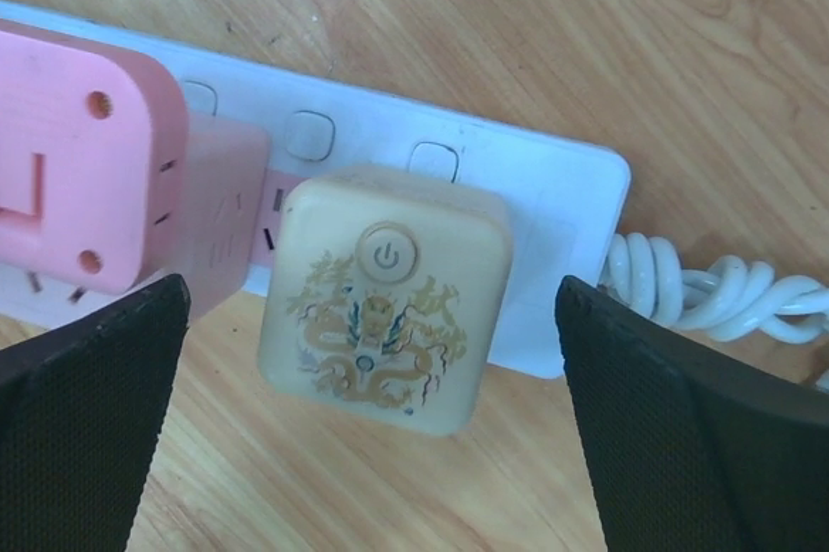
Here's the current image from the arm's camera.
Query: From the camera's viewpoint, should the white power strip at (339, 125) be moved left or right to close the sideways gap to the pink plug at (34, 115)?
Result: left
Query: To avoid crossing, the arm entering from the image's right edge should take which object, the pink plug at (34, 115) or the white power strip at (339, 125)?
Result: the white power strip
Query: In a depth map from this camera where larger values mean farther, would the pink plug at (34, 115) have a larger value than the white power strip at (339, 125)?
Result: no
